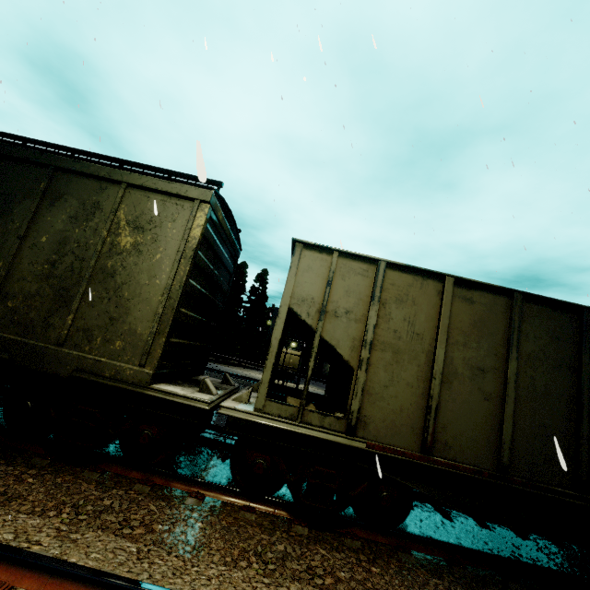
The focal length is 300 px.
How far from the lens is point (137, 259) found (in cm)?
494

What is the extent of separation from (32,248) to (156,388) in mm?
3197

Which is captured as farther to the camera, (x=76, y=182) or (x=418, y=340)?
(x=76, y=182)

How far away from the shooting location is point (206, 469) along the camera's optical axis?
18.4 feet

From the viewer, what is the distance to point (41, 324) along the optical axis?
15.4ft

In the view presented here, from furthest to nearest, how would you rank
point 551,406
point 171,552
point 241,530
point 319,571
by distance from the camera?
point 551,406 → point 241,530 → point 319,571 → point 171,552

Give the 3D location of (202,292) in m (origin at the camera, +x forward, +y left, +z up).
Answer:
(5.87, 1.84, 0.05)

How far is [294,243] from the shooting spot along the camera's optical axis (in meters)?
5.16

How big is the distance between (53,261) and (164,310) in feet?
6.85

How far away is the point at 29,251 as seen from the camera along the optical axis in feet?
16.2

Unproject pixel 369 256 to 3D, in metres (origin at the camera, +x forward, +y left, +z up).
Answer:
(4.97, -1.25, 0.64)

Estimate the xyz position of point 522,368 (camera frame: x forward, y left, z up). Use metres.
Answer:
(4.73, -3.64, -1.18)

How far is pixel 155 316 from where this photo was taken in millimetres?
4699

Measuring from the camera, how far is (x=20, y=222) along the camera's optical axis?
5039mm

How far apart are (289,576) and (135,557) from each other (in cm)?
174

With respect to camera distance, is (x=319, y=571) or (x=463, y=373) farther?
(x=463, y=373)

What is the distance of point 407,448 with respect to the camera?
4.45 meters

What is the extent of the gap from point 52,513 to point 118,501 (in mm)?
716

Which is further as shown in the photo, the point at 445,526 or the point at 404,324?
the point at 445,526

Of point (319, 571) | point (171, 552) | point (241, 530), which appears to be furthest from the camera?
point (241, 530)

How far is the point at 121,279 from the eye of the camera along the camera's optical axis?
16.0 feet

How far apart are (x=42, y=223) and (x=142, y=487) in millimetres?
4611

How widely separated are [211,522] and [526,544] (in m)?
6.17
